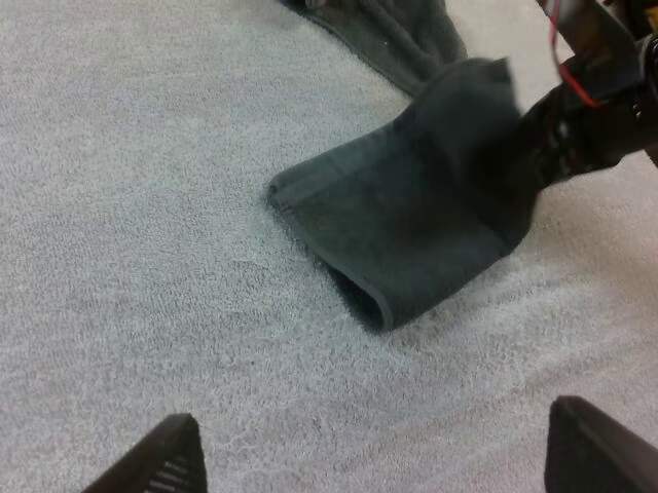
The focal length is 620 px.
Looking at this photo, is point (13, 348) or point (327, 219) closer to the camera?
point (13, 348)

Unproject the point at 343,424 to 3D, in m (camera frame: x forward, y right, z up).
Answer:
(0.342, 0.000, -0.091)

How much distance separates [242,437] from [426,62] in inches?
13.63

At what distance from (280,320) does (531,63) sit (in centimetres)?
40.3

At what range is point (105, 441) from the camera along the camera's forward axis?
0.29 metres

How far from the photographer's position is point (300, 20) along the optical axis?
48.9 centimetres

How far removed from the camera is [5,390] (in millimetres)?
278

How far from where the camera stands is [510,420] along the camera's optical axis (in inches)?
15.53

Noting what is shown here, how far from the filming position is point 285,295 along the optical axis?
365 mm

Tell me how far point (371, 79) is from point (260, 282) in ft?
0.70

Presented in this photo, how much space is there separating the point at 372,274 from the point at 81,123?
19.2 cm

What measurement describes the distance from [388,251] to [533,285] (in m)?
0.12

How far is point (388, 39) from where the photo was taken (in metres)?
0.52

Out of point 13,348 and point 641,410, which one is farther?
point 641,410

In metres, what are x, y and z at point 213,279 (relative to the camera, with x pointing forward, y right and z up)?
(0.349, -0.072, -0.012)

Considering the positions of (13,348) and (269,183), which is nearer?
(13,348)

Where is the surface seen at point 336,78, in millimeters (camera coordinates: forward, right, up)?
(475, -5, 136)

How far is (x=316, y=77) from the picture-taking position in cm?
46.6

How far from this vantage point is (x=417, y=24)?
0.53 m

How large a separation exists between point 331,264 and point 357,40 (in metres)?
0.21

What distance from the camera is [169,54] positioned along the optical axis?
41.4 centimetres
